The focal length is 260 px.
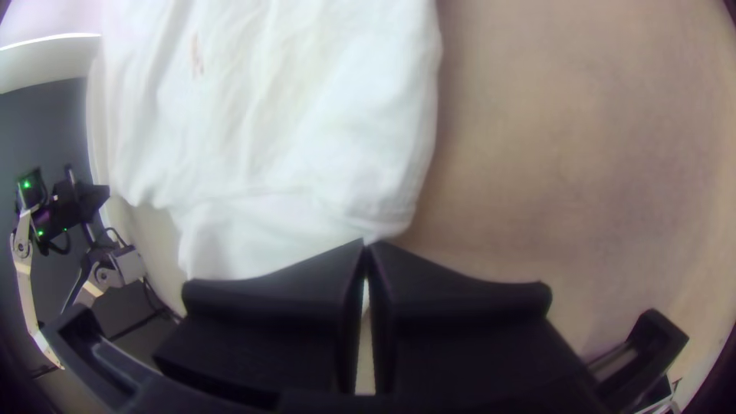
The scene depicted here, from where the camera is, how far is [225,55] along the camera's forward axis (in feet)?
0.416

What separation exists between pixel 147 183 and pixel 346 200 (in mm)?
214

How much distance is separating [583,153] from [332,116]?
0.349 feet

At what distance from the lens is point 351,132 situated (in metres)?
0.105

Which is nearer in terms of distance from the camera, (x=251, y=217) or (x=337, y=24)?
(x=337, y=24)

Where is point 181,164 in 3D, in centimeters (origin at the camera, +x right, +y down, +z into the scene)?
(-14.0, -0.8, 16.0)

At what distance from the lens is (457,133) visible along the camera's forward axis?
10.0 cm

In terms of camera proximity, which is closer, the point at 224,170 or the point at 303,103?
the point at 303,103

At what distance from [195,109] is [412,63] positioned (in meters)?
0.146

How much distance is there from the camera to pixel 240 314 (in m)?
0.036

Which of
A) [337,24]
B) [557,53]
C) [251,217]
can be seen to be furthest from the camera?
[251,217]

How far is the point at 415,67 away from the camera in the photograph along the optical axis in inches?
3.40

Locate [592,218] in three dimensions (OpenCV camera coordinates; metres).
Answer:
(0.095, 0.018, 0.081)

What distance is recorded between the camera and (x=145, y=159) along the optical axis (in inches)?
7.35

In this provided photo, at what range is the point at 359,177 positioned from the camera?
0.342 feet

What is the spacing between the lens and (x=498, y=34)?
0.274 feet

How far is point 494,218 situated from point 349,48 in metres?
0.093

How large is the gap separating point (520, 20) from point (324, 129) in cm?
9.6

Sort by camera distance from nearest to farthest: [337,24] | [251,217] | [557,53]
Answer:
[557,53] < [337,24] < [251,217]

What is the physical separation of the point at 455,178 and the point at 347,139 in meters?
0.047

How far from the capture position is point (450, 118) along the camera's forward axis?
0.325ft

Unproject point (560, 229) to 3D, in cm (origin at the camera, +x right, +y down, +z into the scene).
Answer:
(8.1, 2.3, 8.8)

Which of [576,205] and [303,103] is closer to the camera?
[576,205]
